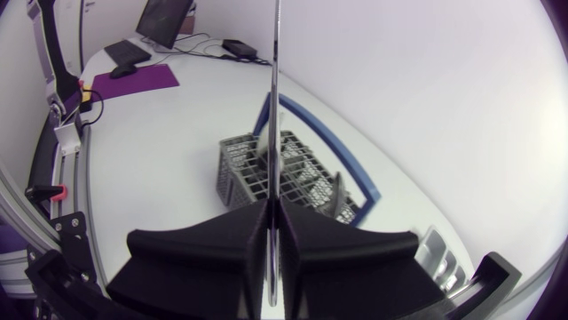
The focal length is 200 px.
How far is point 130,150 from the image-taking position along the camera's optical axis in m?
0.372

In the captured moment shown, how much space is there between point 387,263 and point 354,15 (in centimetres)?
88.8

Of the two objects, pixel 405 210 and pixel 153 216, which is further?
pixel 405 210

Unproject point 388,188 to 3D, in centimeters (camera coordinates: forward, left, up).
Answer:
(54.9, -34.8, -11.8)

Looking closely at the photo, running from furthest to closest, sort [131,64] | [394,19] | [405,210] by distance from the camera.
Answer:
1. [131,64]
2. [394,19]
3. [405,210]

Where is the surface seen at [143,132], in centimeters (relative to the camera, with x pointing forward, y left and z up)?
(42.7, 33.2, 4.5)

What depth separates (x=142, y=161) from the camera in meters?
0.365

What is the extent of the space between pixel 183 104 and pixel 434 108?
2.726 feet

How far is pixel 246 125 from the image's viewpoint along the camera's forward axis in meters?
0.571

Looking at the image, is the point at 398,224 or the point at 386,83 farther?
the point at 386,83

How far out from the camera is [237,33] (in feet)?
4.123

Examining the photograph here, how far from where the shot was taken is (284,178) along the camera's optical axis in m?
0.288

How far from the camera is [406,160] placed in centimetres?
65.0

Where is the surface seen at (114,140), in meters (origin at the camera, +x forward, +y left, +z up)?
(0.372, 0.390, 0.022)

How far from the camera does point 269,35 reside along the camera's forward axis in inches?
40.61

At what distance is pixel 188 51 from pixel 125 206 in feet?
3.120

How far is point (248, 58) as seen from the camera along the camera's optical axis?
41.77 inches

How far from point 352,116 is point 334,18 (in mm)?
446

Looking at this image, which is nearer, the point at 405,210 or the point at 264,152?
the point at 264,152

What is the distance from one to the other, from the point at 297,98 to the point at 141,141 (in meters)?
0.626

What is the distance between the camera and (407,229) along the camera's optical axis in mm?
436

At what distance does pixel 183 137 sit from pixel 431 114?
77.8cm

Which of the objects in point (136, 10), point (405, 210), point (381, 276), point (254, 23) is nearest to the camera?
point (381, 276)
